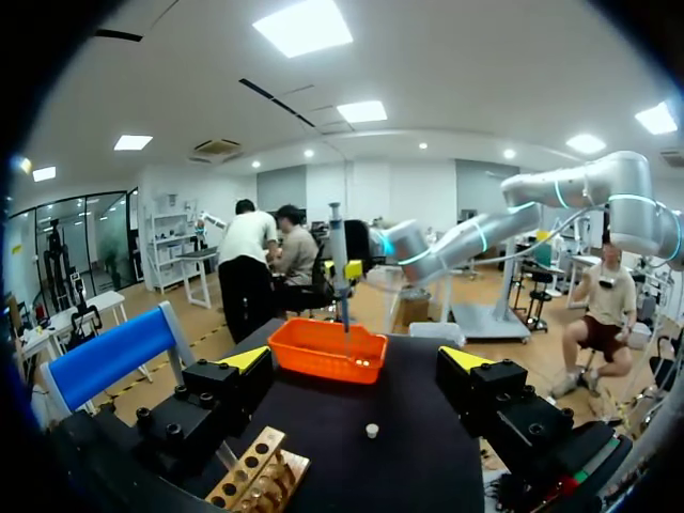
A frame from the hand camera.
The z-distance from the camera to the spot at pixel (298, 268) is 1.88 meters.
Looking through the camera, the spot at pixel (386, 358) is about 0.60 meters away.
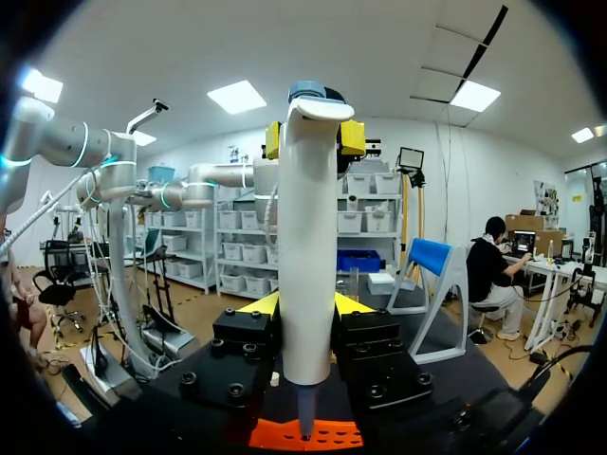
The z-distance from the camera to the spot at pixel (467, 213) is 2.27 meters.
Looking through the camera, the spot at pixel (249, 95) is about 2.04 meters away.
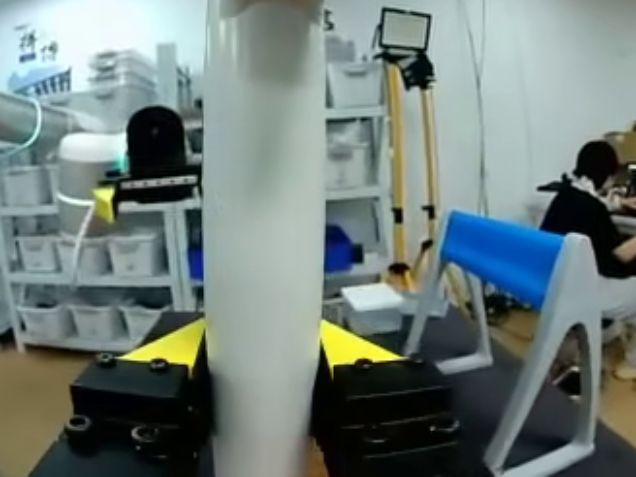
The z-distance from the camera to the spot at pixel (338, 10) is 2.45 meters.
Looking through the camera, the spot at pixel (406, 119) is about 2.56 meters away.
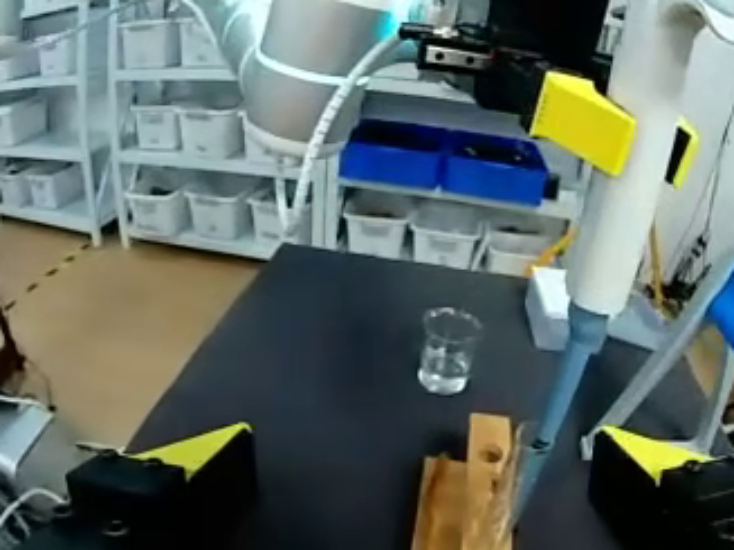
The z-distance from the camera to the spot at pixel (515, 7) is 0.20 meters.
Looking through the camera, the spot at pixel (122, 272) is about 2.21 meters away.
